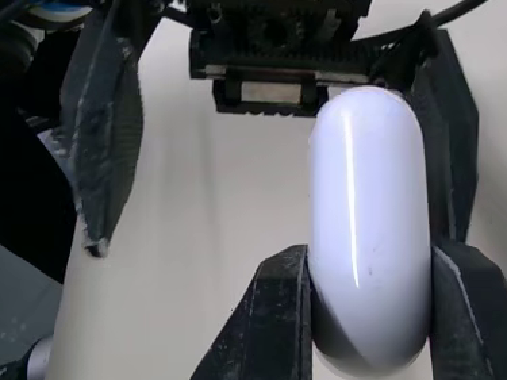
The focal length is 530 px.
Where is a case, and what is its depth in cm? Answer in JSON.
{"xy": [368, 217], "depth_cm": 8.4}
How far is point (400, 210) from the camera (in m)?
0.086
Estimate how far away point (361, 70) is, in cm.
16.1
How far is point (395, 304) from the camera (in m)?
0.080
